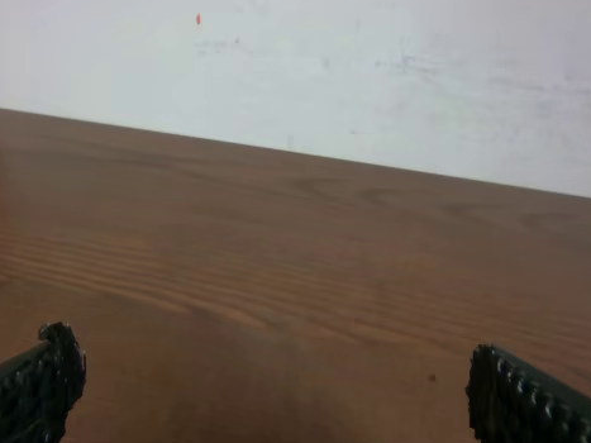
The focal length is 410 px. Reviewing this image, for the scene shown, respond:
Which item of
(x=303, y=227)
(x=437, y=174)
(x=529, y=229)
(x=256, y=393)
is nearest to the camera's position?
(x=256, y=393)

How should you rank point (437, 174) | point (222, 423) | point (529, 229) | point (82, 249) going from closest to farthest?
point (222, 423) < point (82, 249) < point (529, 229) < point (437, 174)

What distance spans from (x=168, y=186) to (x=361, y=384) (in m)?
0.319

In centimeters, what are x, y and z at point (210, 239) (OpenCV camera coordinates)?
(-8.5, 1.8, 40.8)

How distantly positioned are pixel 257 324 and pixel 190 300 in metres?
0.059

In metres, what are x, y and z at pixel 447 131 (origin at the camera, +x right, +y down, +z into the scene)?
(0.209, -0.125, 0.578)

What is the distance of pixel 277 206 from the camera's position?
47.7cm

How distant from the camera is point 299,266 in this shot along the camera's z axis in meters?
0.391

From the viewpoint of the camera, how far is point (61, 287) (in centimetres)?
32.5

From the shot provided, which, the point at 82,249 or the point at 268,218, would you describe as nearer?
the point at 82,249

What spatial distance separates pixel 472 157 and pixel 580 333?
0.971 ft

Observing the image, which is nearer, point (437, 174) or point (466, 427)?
point (466, 427)

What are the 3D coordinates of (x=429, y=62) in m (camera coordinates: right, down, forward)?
(0.172, -0.205, 0.536)

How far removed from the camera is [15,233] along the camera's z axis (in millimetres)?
374

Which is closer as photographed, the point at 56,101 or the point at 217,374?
the point at 217,374

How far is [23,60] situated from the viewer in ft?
1.912

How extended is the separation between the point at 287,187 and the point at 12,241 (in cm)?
30.1

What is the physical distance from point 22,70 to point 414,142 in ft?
1.930

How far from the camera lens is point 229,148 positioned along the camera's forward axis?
59.9cm

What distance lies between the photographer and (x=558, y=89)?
53.7 centimetres

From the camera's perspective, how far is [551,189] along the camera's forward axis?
23.86 inches

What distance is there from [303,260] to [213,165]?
0.716ft

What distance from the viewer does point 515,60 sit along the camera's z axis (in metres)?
0.525
